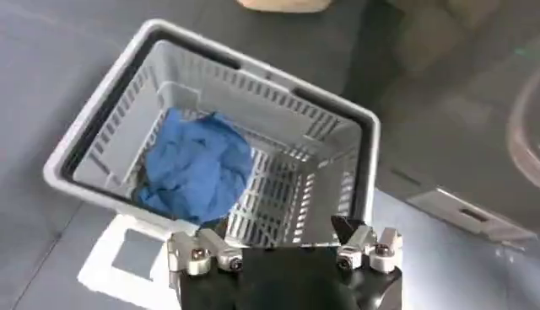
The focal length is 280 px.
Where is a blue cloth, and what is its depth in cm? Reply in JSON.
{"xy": [214, 148], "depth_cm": 55.0}
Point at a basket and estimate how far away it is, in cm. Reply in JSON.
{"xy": [310, 132], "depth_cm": 55.3}
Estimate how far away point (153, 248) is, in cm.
51.6
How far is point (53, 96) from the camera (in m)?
0.578
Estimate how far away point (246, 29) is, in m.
0.789
